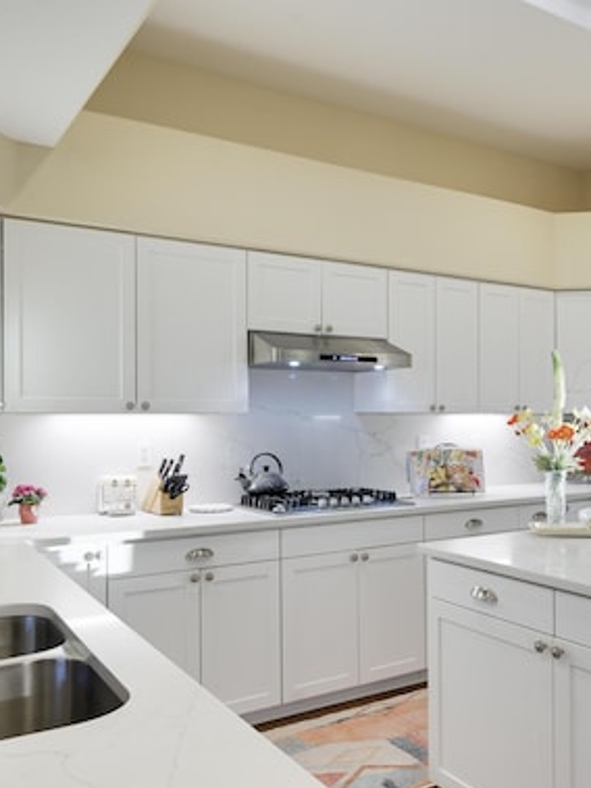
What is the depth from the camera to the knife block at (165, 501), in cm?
336.7
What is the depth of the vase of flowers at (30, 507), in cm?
311.9
